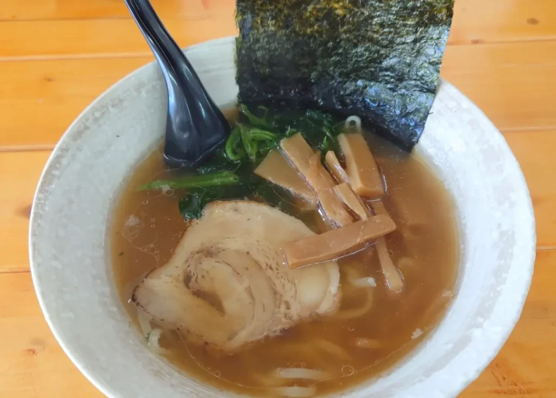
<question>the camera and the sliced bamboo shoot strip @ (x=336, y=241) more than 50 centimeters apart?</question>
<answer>no</answer>
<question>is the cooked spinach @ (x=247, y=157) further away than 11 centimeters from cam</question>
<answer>yes</answer>
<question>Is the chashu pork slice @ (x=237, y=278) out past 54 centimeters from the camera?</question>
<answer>no</answer>
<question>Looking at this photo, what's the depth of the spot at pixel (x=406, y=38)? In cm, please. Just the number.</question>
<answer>24</answer>
